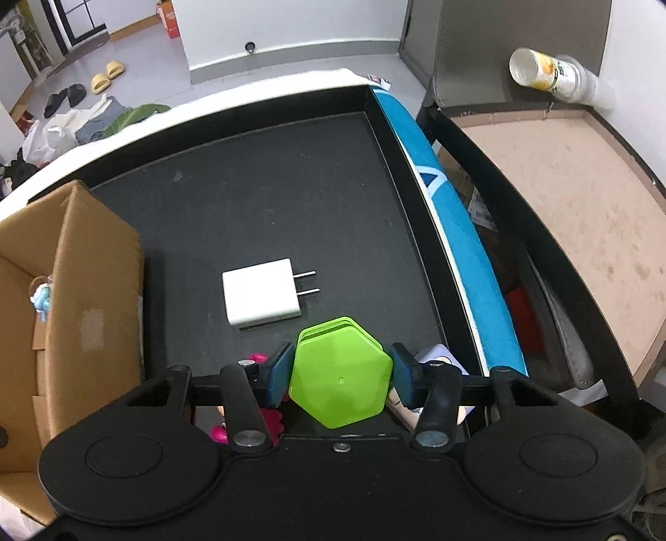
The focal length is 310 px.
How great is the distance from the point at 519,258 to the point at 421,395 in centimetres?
23.9

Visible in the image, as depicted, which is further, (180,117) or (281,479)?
(180,117)

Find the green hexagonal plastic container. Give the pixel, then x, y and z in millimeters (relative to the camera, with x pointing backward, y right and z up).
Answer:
[341,386], at (-126, 0, -47)

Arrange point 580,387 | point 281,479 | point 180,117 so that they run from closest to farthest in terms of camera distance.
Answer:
point 281,479 → point 580,387 → point 180,117

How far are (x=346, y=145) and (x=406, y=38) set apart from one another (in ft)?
4.133

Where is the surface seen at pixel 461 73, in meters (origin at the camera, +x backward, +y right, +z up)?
(-0.360, 0.175, 0.297)

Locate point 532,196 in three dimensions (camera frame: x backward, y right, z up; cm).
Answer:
(-28.4, 20.7, 8.7)

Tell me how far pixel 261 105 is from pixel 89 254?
0.643 ft

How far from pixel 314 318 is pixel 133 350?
4.85 inches

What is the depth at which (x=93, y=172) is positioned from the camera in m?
0.237

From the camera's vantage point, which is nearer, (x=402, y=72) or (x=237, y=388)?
(x=237, y=388)

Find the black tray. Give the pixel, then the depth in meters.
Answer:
[267, 187], 0.245 meters

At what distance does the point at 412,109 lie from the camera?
1.004 m

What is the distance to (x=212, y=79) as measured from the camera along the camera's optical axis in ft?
3.379

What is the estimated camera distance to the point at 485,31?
1.007 feet

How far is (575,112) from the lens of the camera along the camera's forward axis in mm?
383

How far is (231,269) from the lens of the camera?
0.220m

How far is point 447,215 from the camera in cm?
23.7

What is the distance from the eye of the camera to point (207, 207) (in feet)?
0.783
